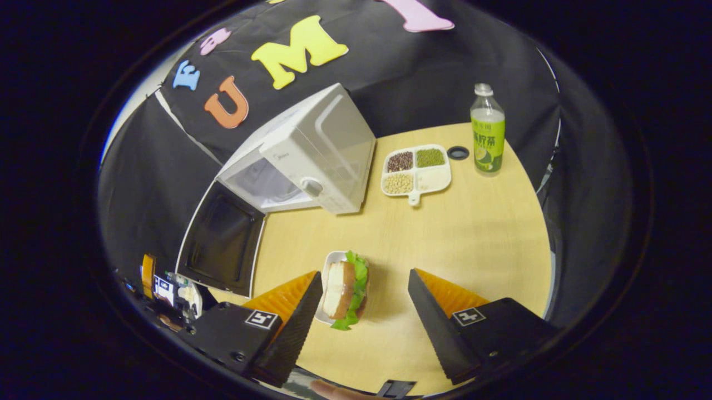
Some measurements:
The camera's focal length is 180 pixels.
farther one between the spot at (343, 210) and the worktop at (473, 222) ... the spot at (343, 210)
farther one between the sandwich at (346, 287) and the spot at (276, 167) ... the spot at (276, 167)
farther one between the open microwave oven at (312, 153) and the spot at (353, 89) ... the spot at (353, 89)
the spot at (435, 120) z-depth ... 20 in
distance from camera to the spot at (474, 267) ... 8 in
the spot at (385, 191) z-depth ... 15 in
